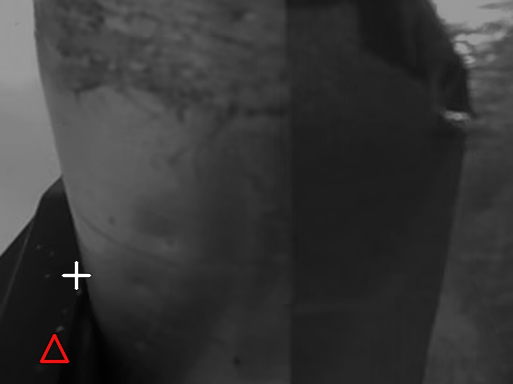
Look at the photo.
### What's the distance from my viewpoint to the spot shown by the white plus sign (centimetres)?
6.8 centimetres.

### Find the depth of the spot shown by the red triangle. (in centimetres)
6.2 centimetres.

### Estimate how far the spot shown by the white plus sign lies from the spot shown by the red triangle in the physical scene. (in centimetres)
0.8 centimetres.

